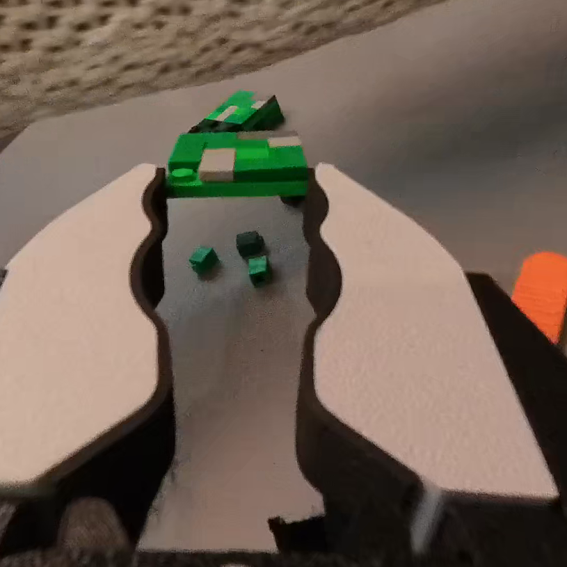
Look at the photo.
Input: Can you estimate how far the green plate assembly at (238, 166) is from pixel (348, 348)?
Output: Approx. 5.7 centimetres
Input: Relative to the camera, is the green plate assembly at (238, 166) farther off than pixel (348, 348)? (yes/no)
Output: Yes
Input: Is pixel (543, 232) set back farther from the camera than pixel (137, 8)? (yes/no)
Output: Yes
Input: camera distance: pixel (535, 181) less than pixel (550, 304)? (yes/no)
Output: No
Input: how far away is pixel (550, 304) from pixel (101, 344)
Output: Approx. 15.4 centimetres
